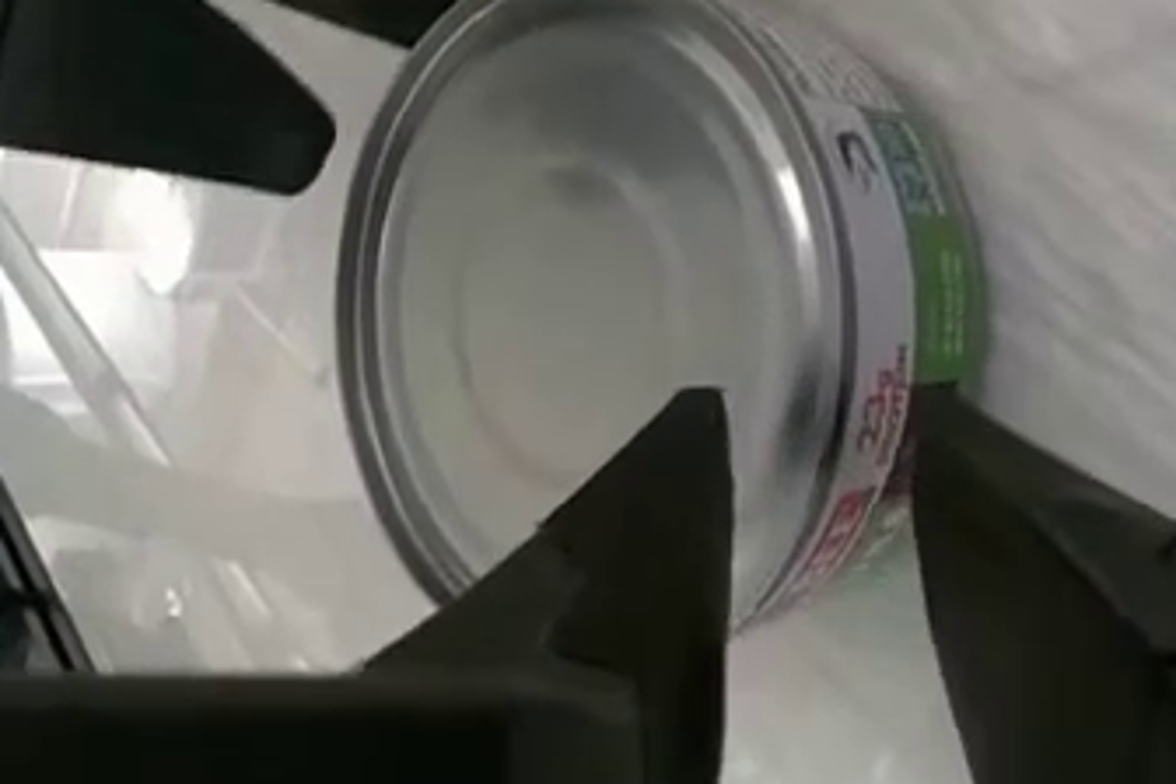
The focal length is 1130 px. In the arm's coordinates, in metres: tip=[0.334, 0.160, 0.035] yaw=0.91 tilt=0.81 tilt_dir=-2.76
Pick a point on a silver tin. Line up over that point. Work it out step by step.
Silver tin: pixel (656, 218)
Spot straight below the gripper: (834, 433)
Gap right in the image: about -0.022 m
Gap up in the image: about 0.021 m
Image right, in the arm's axes = (cos(yaw), sin(yaw)) = (cos(0.91), sin(0.91)) = (0.614, 0.790)
Image up, in the arm's axes = (-sin(yaw), cos(yaw)) = (-0.790, 0.614)
Move = gap right * image right + gap up * image up = -0.022 * (0.614, 0.790) + 0.021 * (-0.790, 0.614) = (-0.030, -0.004) m
Goal = tip + move = (0.334, 0.160) + (-0.030, -0.004) = (0.304, 0.156) m
Length of the move = sqrt((-0.030)^2 + (-0.004)^2) = 0.030 m
Lined up already (within 0.02 m)? 0.030 >= 0.02, so no
